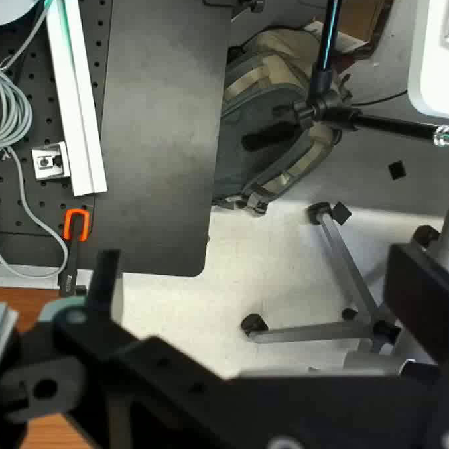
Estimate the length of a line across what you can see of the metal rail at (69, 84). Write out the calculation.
Real size ≈ 3.8 cm
Endpoints: (56, 86), (90, 81)
Size in pixels = sqrt((90 - 56)^2 + (86 - 81)^2) = 34 px
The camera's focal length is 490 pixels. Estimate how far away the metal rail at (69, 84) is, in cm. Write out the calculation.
Distance from the camera = focal length * real size / size in pixels = 490 * 3.8 / 34 = 54.8 cm
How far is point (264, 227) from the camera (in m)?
1.45
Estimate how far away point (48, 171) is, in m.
0.55
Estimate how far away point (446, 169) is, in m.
1.57
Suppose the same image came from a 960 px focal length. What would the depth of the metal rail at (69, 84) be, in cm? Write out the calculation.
Distance from the camera = focal length * real size / size in pixels = 960 * 3.8 / 34 = 107.3 cm
